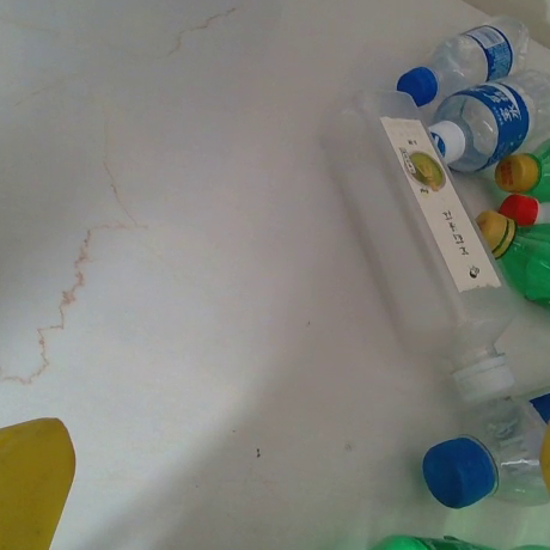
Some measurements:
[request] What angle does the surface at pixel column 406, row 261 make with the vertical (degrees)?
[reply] 6
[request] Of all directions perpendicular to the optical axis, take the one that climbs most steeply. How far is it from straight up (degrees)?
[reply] 57
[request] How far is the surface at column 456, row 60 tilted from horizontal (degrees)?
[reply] 36
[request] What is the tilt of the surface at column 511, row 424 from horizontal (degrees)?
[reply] 51
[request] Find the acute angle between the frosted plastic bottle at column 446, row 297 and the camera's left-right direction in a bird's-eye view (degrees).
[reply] 71
